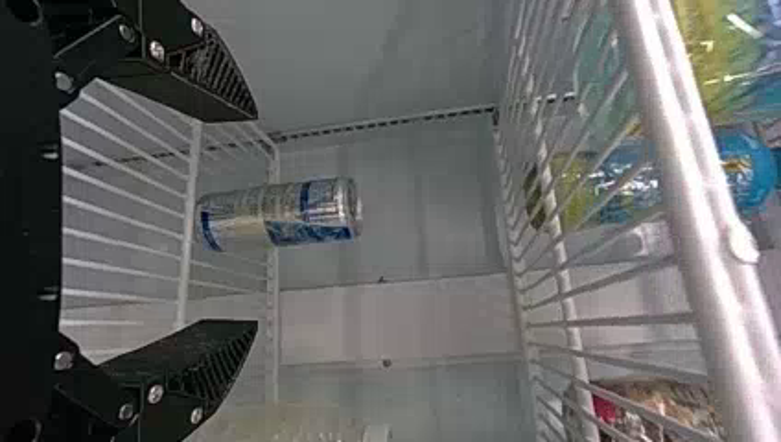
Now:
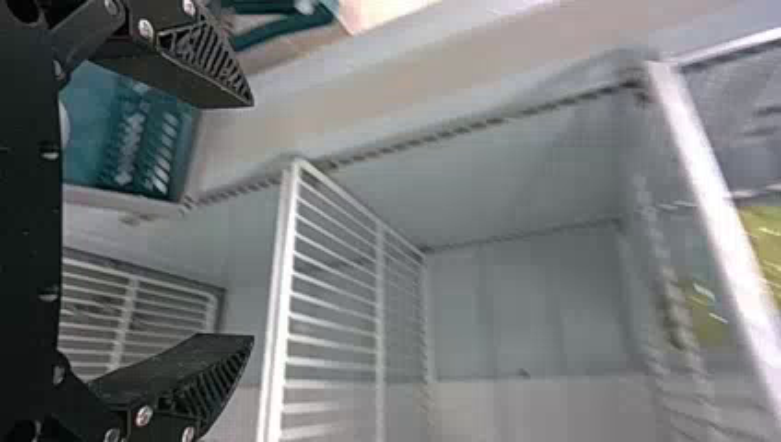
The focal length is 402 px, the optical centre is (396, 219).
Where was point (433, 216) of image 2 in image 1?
[278, 78]
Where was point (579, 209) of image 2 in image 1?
[453, 87]
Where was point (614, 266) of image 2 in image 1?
[485, 164]
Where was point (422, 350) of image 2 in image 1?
[265, 257]
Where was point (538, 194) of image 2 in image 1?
[407, 54]
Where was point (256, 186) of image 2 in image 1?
out of view
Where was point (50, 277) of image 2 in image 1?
on the gripper
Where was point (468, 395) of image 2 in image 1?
[316, 304]
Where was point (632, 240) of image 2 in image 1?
[506, 126]
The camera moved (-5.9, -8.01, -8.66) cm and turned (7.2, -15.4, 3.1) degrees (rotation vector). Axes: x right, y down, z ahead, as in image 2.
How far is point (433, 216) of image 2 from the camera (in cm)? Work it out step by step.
Same point in image 1: (278, 78)
Lens distortion: small
Without the rotation = (278, 78) rotated by (-7.2, 15.4, -3.1) degrees = (386, 141)
Parallax in y = 141 - 216 = -75 px
Pixels from centre = 141 - 219 = -78 px
Depth = (focal length * move down - pixels from centre * move ahead) / parallax = (402 * (-8.01) - (-78) * (-8.66)) / (-75) = (-3220.02 - 675.48) / (-75) = -3895.5 / (-75) = 51.9 cm
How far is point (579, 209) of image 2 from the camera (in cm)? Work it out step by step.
Same point in image 1: (453, 87)
Lens distortion: small
Without the rotation = (453, 87) rotated by (-7.2, 15.4, -3.1) degrees = (560, 128)
Parallax in y = 128 - 209 = -81 px
Pixels from centre = 128 - 219 = -91 px
Depth = (focal length * move down - pixels from centre * move ahead) / parallax = (402 * (-8.01) - (-91) * (-8.66)) / (-81) = (-3220.02 - 788.06) / (-81) = -4008.08 / (-81) = 49.5 cm
